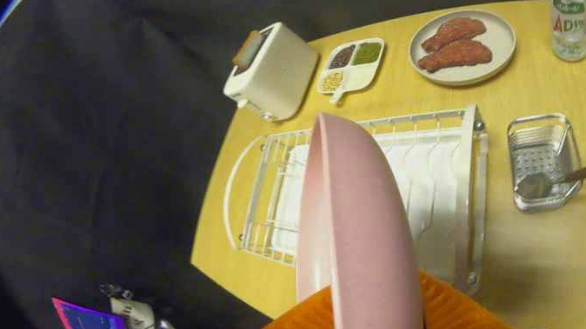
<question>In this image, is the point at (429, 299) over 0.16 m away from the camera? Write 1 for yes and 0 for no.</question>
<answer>0</answer>
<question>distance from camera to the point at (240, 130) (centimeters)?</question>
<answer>87.4 cm</answer>
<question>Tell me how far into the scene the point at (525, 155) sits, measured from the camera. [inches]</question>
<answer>10.5 in</answer>
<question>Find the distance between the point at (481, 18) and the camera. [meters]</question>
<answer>0.391 m</answer>
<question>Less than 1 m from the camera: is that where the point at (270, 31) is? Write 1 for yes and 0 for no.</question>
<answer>1</answer>
